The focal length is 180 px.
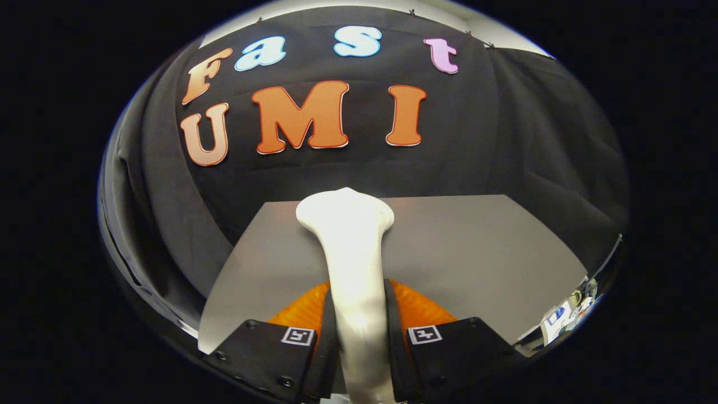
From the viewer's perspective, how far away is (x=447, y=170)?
0.907 m

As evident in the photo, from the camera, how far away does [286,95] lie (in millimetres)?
526

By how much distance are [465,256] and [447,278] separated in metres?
0.054

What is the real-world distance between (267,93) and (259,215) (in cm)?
57.8

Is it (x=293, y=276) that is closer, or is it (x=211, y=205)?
(x=293, y=276)

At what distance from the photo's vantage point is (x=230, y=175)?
2.031 ft

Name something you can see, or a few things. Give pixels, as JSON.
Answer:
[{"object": "garment steamer", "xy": [353, 253]}]

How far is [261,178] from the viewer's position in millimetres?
681

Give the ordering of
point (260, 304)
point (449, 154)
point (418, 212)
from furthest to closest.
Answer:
point (449, 154) → point (418, 212) → point (260, 304)

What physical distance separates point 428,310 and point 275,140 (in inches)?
29.81

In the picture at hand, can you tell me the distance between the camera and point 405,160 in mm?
833

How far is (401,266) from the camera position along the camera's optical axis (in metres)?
0.211

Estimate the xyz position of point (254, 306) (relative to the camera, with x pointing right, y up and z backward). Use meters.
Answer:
(-0.114, -0.117, -0.141)

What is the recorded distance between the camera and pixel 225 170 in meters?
0.599

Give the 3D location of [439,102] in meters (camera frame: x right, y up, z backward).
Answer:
(0.359, 0.586, -0.680)

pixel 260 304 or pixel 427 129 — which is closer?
pixel 260 304

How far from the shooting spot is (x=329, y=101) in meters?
0.600

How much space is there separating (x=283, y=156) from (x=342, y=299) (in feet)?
2.335
